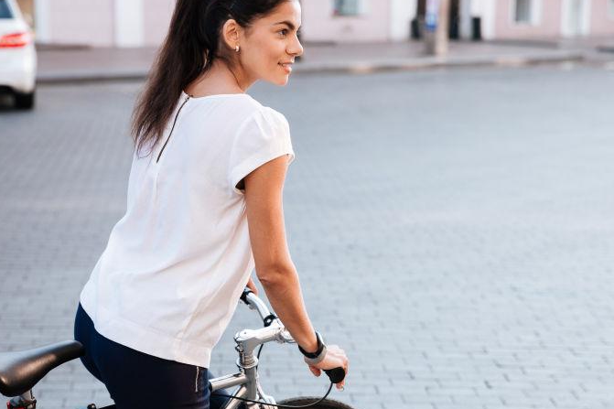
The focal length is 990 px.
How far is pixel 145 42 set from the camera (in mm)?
26737

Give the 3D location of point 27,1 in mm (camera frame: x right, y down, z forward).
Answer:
(-7147, -5201, 25446)

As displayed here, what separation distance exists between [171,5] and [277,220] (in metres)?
25.5

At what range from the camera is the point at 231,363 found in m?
4.83

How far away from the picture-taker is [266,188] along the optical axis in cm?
211

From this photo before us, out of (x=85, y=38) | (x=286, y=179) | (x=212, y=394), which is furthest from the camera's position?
(x=85, y=38)

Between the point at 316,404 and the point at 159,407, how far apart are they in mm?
624

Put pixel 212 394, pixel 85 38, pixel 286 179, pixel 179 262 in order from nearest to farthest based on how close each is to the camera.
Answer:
1. pixel 179 262
2. pixel 212 394
3. pixel 286 179
4. pixel 85 38

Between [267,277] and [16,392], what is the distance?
2.01 ft

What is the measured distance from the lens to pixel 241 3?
85.4 inches

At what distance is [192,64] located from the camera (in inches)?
89.1

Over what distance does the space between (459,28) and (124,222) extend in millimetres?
31129

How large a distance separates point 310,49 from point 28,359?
2458cm

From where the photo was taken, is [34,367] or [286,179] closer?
[34,367]

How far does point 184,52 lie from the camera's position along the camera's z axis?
7.41 feet

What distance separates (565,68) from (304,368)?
18688 millimetres

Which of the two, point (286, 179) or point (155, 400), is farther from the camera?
point (286, 179)

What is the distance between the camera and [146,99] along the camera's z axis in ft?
7.53

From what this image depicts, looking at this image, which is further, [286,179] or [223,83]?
[286,179]

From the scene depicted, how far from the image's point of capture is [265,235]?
2.13 metres

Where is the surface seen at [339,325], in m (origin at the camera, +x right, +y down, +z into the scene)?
(0.17, 0.66, 5.39)

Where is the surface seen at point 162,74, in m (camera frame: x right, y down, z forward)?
(-0.33, -0.30, 2.29)

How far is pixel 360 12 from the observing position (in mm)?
30008
